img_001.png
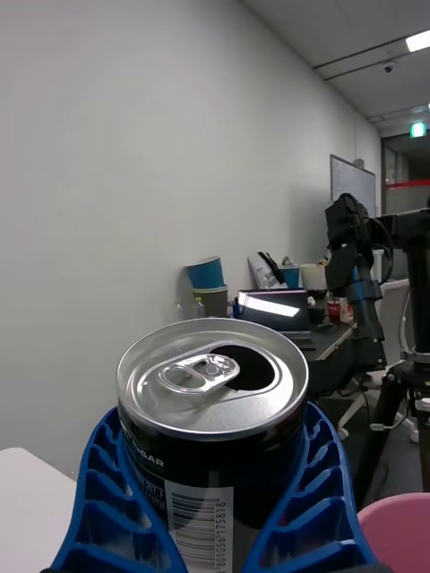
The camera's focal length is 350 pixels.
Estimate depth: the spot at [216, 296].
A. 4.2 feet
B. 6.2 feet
B. 6.2 feet
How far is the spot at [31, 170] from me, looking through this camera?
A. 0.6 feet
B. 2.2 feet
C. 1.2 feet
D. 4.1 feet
D. 4.1 feet
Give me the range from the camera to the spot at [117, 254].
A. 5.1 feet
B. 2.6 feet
A. 5.1 feet
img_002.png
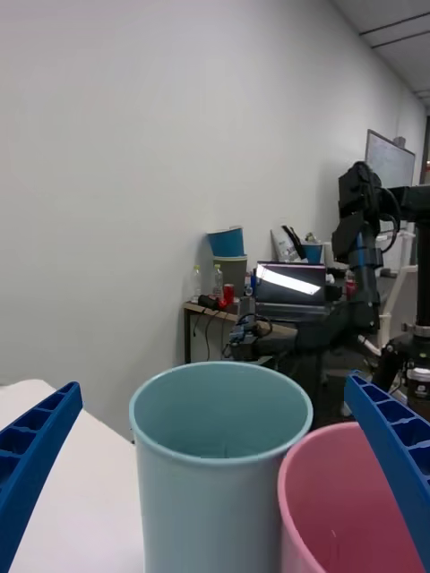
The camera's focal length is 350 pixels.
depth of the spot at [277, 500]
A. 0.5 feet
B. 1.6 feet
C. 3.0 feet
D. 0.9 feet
D. 0.9 feet
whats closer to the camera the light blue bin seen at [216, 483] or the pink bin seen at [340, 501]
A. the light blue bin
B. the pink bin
A. the light blue bin
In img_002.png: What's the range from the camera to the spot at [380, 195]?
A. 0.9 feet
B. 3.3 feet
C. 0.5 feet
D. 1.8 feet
D. 1.8 feet
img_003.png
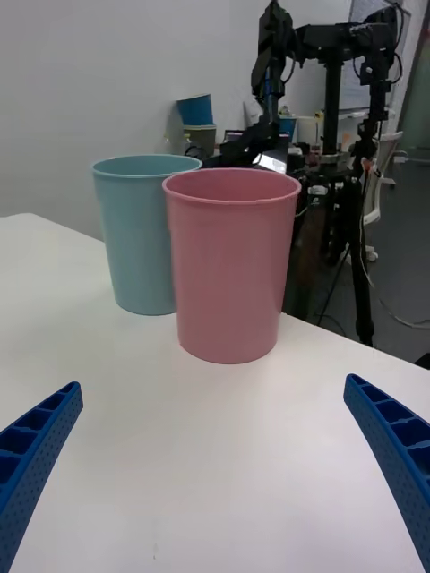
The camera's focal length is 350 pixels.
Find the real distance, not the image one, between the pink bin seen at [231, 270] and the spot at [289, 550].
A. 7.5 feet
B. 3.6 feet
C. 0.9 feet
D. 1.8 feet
C. 0.9 feet
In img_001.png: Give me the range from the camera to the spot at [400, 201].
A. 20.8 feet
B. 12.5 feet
A. 20.8 feet
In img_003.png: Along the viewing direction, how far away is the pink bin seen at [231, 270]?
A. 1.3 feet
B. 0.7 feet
A. 1.3 feet
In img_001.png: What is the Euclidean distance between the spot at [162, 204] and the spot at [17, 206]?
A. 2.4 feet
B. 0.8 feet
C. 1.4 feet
A. 2.4 feet
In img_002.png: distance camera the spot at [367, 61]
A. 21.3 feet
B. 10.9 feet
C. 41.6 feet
B. 10.9 feet
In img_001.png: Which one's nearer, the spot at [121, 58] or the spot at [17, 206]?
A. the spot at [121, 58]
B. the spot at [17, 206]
B. the spot at [17, 206]
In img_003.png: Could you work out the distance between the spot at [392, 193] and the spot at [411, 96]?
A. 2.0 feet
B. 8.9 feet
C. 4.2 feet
B. 8.9 feet
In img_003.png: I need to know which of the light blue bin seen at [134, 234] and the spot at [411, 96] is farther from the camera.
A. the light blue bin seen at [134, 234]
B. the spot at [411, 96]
B. the spot at [411, 96]
